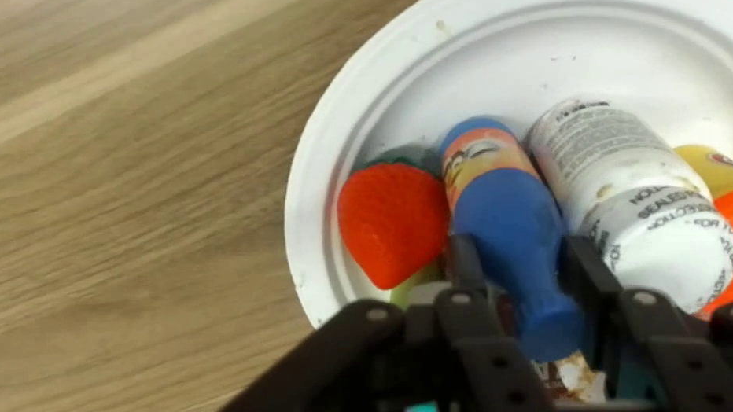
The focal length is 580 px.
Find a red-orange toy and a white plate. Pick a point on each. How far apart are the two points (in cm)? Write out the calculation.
Red-orange toy: at (393, 200), depth ≈ 19.9 cm
White plate: at (628, 25), depth ≈ 20.2 cm
Offset in the image plane ≈ 10.2 cm
Depth offset = 20.2 − 19.9 = 0.3 cm
Total distance = √(offset in the image plane² + depth offset²) = √(10.2² + 0.3²) = 10.2 cm
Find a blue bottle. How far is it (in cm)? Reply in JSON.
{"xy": [502, 202], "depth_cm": 17.0}
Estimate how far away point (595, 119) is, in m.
0.20
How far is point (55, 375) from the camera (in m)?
0.28
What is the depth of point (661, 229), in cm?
15.4
